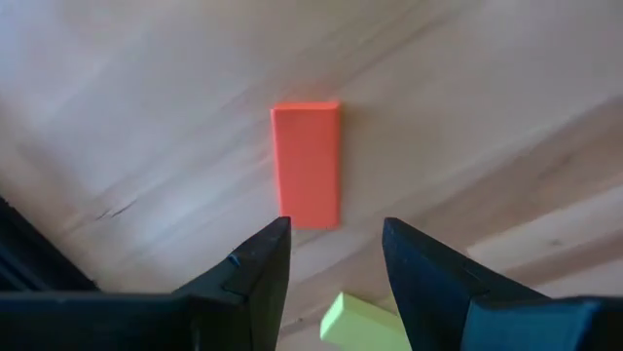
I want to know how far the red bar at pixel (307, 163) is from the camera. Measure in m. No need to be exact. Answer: ~0.15 meters
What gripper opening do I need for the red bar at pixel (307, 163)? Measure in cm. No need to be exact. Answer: ~3 centimeters
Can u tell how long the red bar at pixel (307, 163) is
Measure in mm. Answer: ~62 millimeters
